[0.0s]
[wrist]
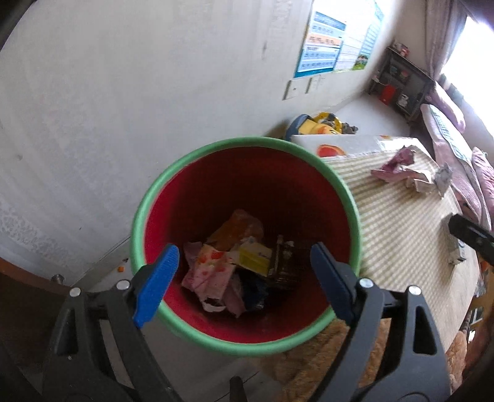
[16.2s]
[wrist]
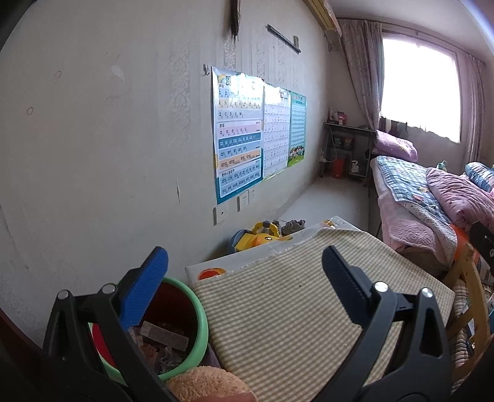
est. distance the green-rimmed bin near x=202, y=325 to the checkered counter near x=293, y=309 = 176 millimetres.
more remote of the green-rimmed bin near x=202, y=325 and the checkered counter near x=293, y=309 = The checkered counter.
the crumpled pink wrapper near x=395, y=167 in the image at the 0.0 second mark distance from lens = 268 millimetres.
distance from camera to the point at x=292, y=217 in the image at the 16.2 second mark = 1526 millimetres.
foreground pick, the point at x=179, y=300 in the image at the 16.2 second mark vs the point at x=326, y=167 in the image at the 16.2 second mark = The point at x=179, y=300 in the image at the 16.2 second mark.
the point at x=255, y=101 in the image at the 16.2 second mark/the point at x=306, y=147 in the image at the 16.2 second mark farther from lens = The point at x=306, y=147 in the image at the 16.2 second mark.
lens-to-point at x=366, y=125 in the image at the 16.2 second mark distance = 2135 millimetres.
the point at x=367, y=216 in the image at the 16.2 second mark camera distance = 1495 millimetres.
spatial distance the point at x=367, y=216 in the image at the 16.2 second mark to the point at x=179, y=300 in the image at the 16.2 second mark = 1717 millimetres.
